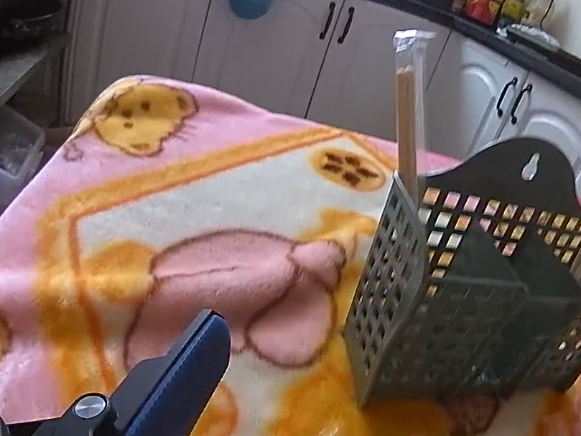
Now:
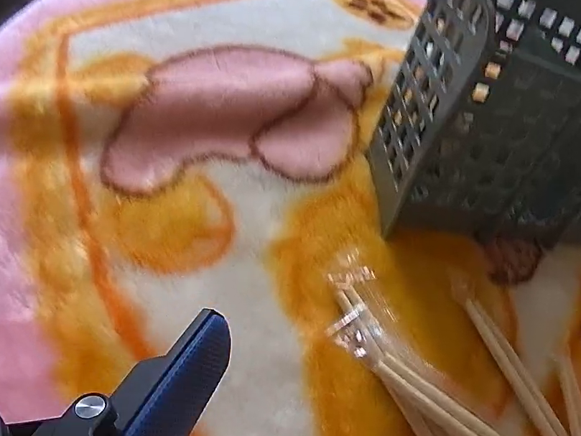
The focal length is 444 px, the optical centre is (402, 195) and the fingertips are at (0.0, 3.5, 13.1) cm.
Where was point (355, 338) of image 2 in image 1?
out of view
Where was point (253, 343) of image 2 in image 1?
out of view
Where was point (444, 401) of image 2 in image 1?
out of view
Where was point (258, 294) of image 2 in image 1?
out of view
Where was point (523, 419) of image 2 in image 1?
out of view
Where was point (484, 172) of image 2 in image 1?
[438, 357]
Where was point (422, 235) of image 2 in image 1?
[392, 404]
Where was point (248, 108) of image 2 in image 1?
[239, 302]
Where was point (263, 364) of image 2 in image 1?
out of view
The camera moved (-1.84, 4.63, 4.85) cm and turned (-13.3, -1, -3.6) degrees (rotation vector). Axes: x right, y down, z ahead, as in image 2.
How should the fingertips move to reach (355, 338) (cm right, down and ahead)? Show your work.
Match in image 1: out of view, so can't triangulate
Depth by eye ~ 16.7 cm
Right of the camera ~ -1.9 cm
Down from the camera ~ 5.6 cm
Offset = (right, down, depth) - fingertips = (-1.9, 5.6, 16.7) - (0.0, 3.5, 13.1) = (-1.9, 2.1, 3.6) cm
Between the fingers? no
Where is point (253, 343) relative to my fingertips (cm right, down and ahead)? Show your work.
Match in image 1: out of view, so can't triangulate
Depth by eye ~ 14.8 cm
Right of the camera ~ -5.4 cm
Down from the camera ~ 5.4 cm
Offset = (right, down, depth) - fingertips = (-5.4, 5.4, 14.8) - (0.0, 3.5, 13.1) = (-5.4, 1.9, 1.7) cm
Between the fingers? no
